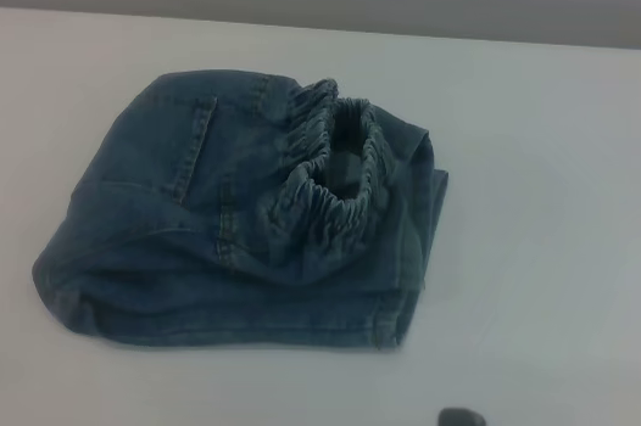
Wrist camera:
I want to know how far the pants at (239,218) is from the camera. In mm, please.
Approximately 524 mm
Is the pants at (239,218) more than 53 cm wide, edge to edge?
No
